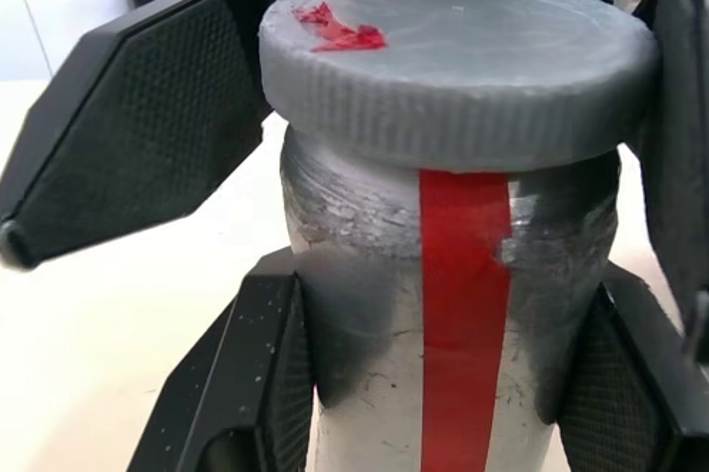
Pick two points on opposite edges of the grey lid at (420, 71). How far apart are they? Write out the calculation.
Actual span ≈ 4.4 cm
Edge pixels: (261, 63), (653, 85)
Span in pixels = sqrt((653 - 261)^2 + (85 - 63)^2) = 393 px
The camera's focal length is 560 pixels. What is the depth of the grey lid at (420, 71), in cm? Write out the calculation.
Distance from the camera = focal length * actual span / span in pixels = 560 * 4.4 / 393 = 6.3 cm
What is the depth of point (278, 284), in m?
0.076
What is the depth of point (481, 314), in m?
0.065
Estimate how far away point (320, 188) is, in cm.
6.6
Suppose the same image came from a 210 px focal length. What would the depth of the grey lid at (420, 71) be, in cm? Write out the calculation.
Distance from the camera = focal length * actual span / span in pixels = 210 * 4.4 / 393 = 2.4 cm
